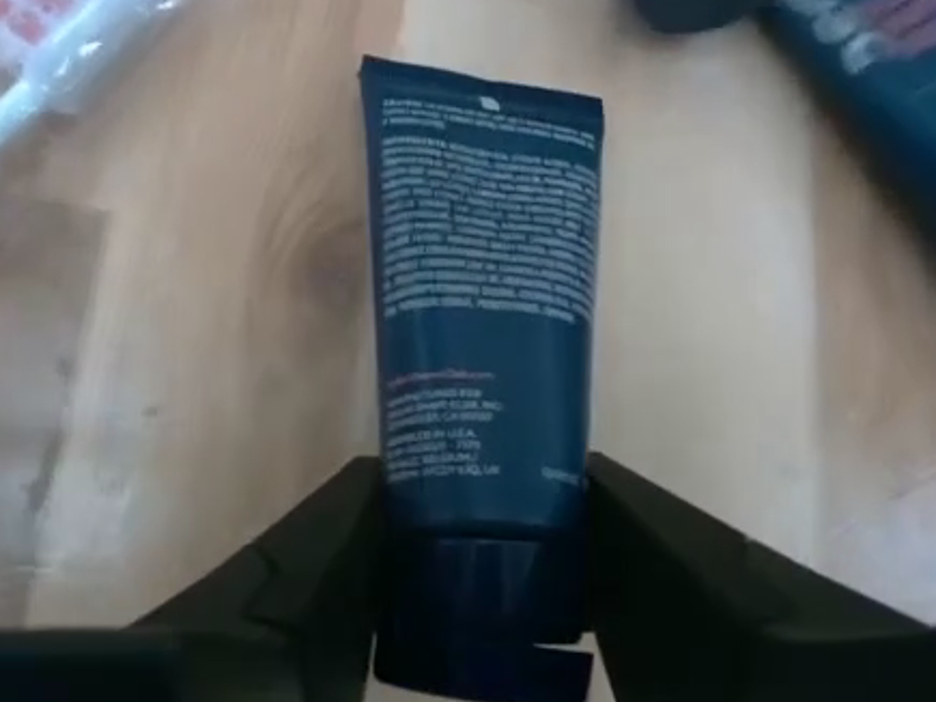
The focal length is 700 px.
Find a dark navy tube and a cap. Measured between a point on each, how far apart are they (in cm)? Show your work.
Dark navy tube: pixel (487, 145), depth ≈ 9.8 cm
Cap: pixel (487, 593), depth ≈ 8.4 cm
Gap across the image ≈ 5.8 cm
Depth gap = 9.8 - 8.4 = 1.4 cm
Distance = sqrt(gap across the image^2 + depth gap^2) = sqrt(5.8^2 + 1.4^2) = 6.0 cm
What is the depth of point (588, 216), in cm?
10.0
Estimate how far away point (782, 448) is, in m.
0.133
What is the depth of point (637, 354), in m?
0.131
